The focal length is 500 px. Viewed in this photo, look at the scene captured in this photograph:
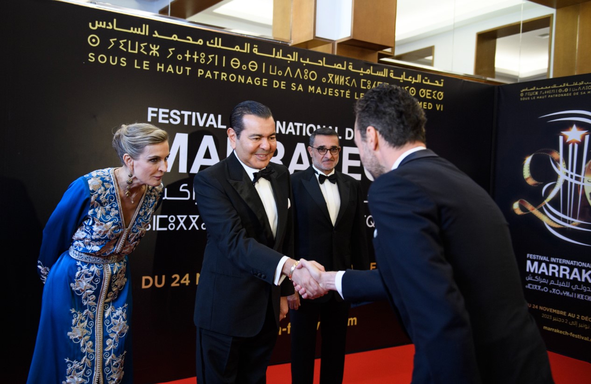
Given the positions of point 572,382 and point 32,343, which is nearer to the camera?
point 32,343

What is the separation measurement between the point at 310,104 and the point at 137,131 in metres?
2.05

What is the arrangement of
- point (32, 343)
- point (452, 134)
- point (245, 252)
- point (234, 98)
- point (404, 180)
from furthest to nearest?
point (452, 134), point (234, 98), point (32, 343), point (245, 252), point (404, 180)

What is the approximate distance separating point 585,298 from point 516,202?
1.15 m

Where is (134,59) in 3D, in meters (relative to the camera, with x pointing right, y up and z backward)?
(-1.15, 0.95, -3.55)

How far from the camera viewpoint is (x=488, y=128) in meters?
5.57

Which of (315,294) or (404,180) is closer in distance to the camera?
(404,180)

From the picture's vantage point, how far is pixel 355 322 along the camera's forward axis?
4707 mm

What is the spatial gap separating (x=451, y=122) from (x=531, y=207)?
3.98ft

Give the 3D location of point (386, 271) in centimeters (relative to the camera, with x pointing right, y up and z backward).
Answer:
(29, -25, -157)

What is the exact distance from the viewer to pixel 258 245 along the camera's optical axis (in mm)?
2475

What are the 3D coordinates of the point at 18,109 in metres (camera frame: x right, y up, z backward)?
(-1.77, 0.53, -3.17)

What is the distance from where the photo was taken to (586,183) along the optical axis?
4.76 metres

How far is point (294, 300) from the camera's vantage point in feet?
10.2

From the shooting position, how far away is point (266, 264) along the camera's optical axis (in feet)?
7.95

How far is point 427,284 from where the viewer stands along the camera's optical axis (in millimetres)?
1396

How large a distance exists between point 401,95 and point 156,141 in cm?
150

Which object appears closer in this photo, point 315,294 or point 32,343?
point 315,294

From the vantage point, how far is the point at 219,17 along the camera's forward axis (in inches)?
161

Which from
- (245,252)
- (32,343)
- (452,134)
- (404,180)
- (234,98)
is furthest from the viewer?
(452,134)

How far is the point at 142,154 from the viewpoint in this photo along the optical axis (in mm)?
2676

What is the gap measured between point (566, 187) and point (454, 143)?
3.82 feet

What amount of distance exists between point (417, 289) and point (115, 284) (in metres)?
1.86
